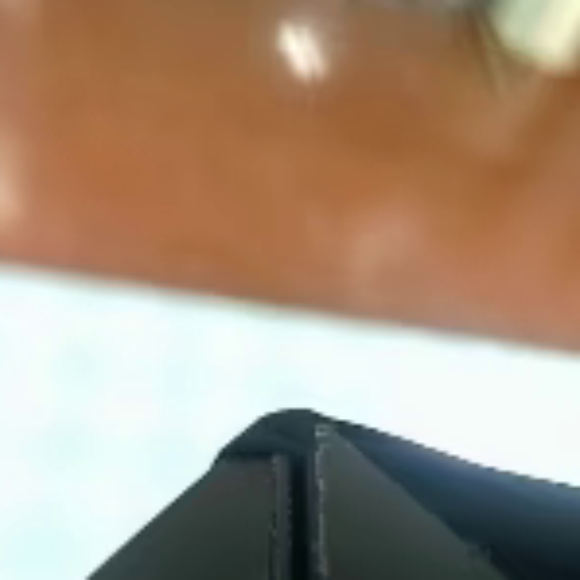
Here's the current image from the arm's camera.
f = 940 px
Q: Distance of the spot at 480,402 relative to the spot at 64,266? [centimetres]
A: It comes to 35.2 centimetres.
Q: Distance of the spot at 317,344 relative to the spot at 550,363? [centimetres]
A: It comes to 21.4 centimetres.
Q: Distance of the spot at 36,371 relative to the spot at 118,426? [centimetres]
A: It comes to 7.2 centimetres.
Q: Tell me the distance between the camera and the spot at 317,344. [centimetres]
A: Somewhere near 75.4 centimetres.
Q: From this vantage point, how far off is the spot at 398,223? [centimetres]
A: Approximately 88.0 centimetres.
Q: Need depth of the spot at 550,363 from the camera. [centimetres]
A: Roughly 81.0 centimetres.
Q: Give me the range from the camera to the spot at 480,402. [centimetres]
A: 75.9 centimetres from the camera.
